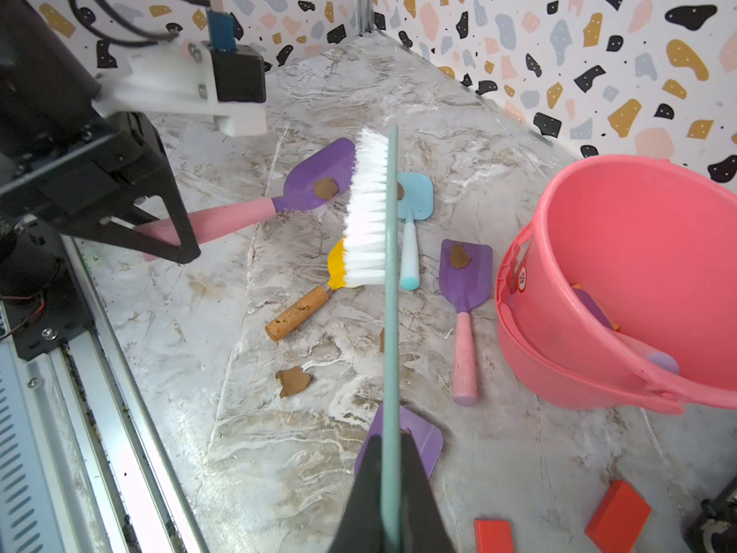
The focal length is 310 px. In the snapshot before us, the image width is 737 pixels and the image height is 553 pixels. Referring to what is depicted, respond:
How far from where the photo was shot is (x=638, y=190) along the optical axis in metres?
0.283

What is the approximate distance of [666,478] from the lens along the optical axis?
0.979ft

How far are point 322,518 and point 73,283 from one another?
40.0 cm

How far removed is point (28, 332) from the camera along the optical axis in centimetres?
38.6

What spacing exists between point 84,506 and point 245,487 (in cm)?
14.5

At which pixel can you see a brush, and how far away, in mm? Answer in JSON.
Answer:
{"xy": [368, 205], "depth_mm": 121}

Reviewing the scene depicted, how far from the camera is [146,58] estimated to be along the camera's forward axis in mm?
180

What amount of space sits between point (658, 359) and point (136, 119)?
36.9 cm

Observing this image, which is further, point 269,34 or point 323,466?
point 269,34

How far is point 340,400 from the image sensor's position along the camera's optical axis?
0.347m

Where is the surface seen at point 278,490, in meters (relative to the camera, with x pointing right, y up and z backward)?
(-0.086, -0.193, -0.310)

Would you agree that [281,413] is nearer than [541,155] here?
Yes

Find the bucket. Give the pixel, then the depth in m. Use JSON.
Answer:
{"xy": [701, 230], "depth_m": 0.268}

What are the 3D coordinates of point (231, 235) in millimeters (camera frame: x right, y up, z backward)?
(-194, 55, -460)

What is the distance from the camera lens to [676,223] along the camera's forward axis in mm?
281

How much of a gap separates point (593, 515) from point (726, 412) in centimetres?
20.7

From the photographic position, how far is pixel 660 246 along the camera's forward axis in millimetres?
299

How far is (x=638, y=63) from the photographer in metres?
0.426

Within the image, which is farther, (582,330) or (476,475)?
(476,475)
